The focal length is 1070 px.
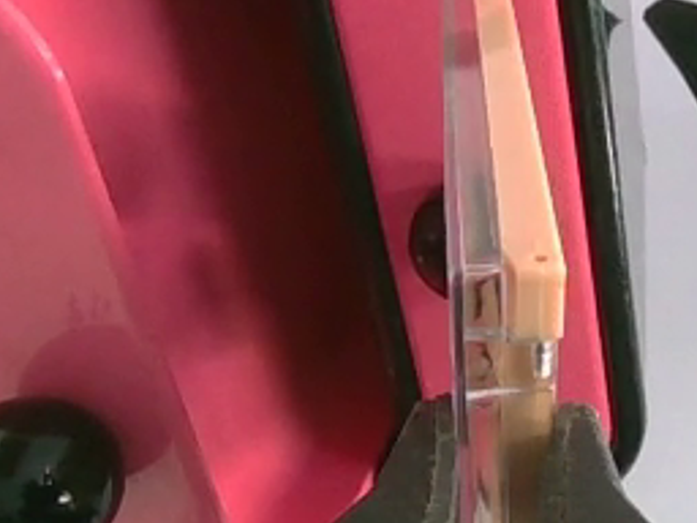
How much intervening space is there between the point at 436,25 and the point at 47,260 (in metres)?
0.098

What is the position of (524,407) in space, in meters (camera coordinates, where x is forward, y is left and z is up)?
(0.119, -0.020, -0.016)

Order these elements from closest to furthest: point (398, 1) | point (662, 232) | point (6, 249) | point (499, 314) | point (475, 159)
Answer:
point (499, 314)
point (475, 159)
point (6, 249)
point (398, 1)
point (662, 232)

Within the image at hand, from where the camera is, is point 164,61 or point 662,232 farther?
point 662,232

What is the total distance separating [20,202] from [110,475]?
0.049m

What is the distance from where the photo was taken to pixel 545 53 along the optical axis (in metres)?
0.233

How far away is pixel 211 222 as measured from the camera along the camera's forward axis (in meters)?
0.290

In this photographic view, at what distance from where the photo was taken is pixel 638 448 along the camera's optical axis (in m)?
0.281

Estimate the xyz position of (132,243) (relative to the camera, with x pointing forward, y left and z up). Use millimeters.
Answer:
(264, 49, 4)

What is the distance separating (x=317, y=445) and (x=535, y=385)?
0.202 metres

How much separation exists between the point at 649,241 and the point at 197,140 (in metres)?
0.423

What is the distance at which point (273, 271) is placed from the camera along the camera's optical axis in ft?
1.027

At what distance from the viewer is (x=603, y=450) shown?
0.119 metres

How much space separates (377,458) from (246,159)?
92mm

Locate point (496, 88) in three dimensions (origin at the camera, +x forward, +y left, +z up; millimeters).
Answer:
(153, -22, 25)

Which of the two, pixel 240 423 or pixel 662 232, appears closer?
pixel 240 423

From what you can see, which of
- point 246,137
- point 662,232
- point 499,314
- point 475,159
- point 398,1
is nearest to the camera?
point 499,314

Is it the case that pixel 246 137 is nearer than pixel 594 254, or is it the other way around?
pixel 594 254

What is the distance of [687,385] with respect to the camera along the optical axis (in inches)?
25.10

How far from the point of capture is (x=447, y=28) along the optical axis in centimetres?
17.9

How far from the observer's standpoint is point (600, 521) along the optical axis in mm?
95

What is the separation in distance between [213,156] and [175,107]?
0.74 inches

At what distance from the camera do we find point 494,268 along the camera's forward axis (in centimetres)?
11.6
